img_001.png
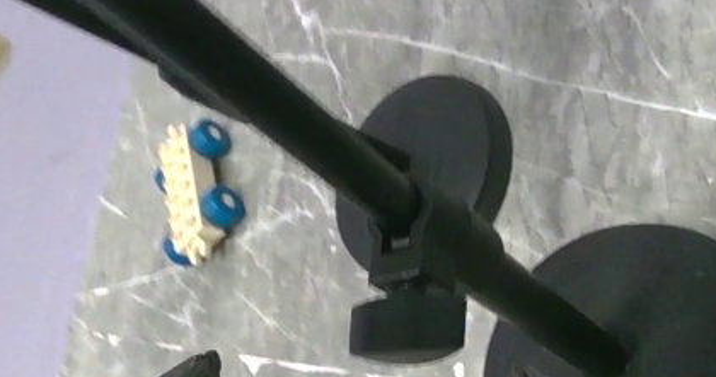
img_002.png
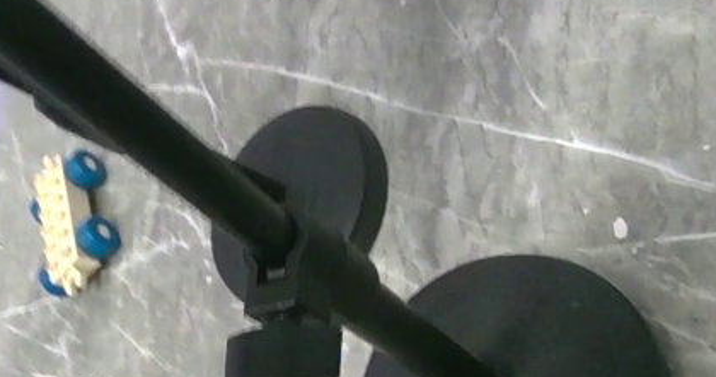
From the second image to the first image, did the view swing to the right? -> No.
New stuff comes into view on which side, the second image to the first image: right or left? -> Left.
